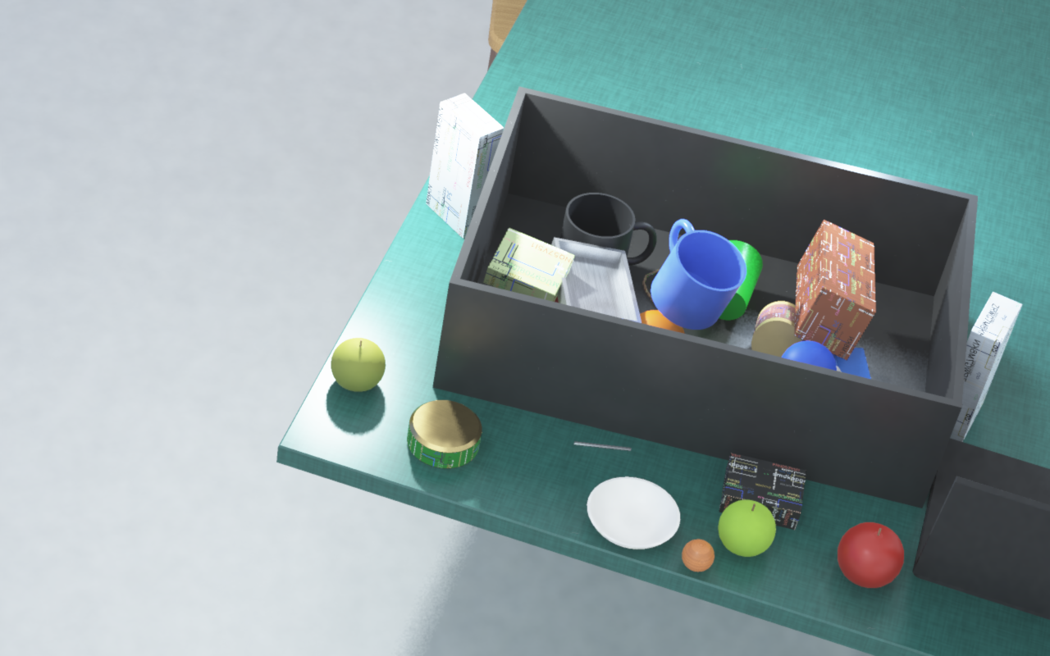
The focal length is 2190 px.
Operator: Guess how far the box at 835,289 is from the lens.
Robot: 8 ft, roughly.
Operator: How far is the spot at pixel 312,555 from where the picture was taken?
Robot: Roughly 11 ft.
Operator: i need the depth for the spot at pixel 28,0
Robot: It's about 14 ft away.
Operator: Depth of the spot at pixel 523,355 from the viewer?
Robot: Roughly 8 ft from the viewpoint.
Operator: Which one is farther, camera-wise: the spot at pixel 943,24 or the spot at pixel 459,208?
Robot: The spot at pixel 943,24 is farther.
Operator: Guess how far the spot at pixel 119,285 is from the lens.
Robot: 12 ft, roughly.
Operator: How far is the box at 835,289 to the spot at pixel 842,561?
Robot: Just about 1 ft.
